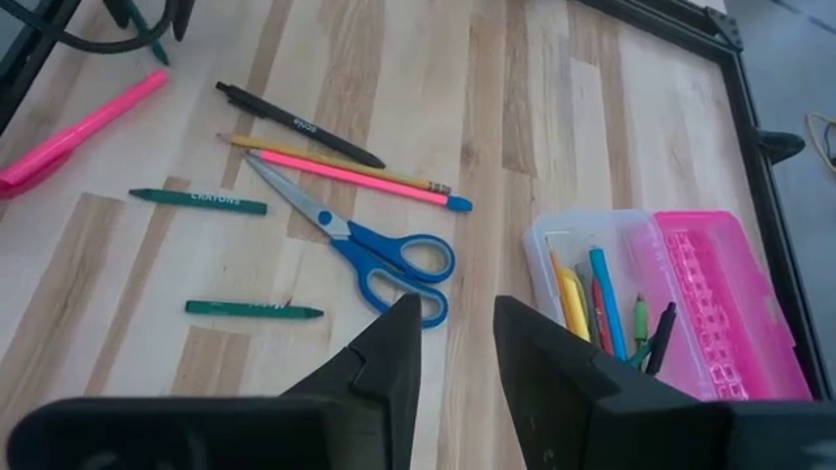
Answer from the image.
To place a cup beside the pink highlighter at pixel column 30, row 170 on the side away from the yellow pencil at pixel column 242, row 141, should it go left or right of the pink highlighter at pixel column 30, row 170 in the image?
left
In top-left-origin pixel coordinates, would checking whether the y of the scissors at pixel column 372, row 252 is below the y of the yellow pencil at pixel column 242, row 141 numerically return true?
no
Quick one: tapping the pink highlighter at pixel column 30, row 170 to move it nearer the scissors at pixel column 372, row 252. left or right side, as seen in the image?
left
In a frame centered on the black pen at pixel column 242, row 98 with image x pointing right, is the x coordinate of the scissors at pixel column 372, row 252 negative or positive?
positive
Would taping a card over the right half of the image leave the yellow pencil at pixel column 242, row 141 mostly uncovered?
yes
